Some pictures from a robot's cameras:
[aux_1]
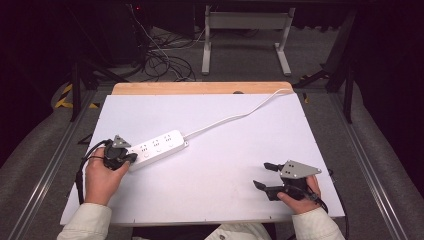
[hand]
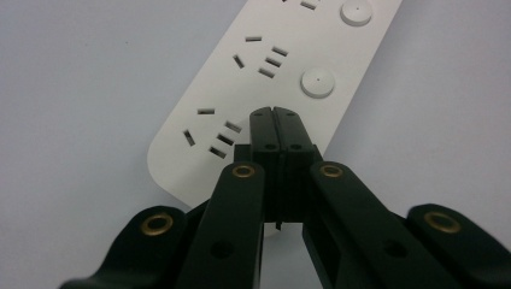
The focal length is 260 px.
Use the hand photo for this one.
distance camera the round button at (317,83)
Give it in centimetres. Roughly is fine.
11
